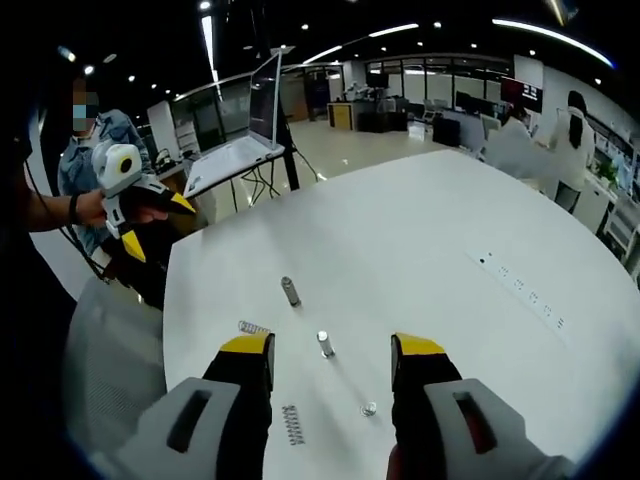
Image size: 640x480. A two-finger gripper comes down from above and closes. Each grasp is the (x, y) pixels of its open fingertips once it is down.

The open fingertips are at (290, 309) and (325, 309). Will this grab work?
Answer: No

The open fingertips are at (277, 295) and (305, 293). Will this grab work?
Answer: Yes

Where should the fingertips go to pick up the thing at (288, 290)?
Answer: [[278, 298], [302, 288]]

